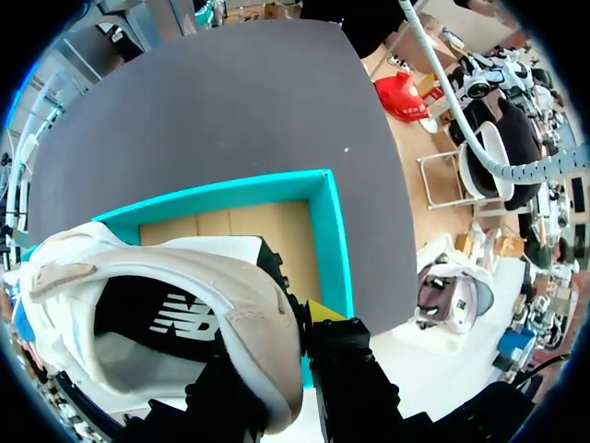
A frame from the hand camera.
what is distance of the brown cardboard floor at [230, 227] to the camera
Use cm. approx. 33.8 centimeters
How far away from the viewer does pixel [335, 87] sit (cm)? approx. 37.9 centimeters
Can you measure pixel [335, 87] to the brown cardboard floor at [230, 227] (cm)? approx. 40.5 centimeters
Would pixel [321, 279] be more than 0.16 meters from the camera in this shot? yep
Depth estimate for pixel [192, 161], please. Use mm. approx. 339 millimeters
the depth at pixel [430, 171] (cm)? approx. 125.4 centimeters
